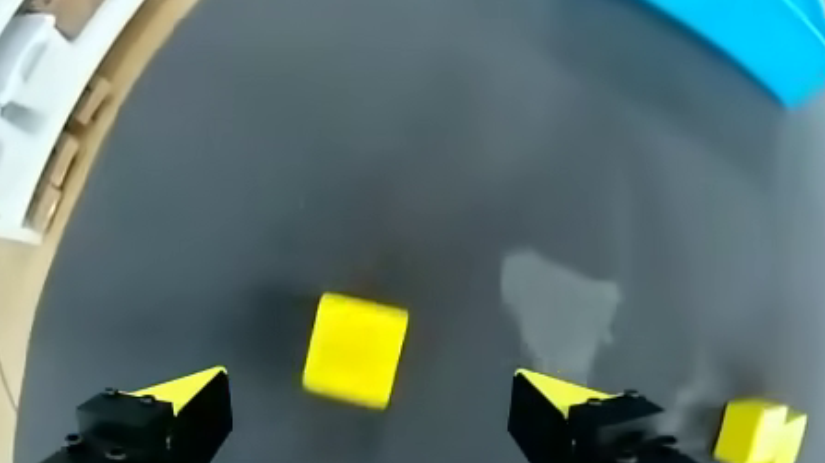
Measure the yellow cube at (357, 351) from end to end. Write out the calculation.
Real size ≈ 3.0 cm
Endpoints: (310, 340), (398, 361)
Apparent size = √((398 − 310)² + (361 − 340)²) = 90 px
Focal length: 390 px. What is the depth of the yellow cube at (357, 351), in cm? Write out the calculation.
Depth = focal length × real size / apparent size = 390 × 3.0 / 90 = 13.0 cm
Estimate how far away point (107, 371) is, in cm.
16.3
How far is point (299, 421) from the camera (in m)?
0.150
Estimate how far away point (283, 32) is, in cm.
18.6
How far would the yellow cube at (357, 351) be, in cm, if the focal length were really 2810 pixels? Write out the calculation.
Depth = focal length × real size / apparent size = 2810 × 3.0 / 90 = 93.7 cm
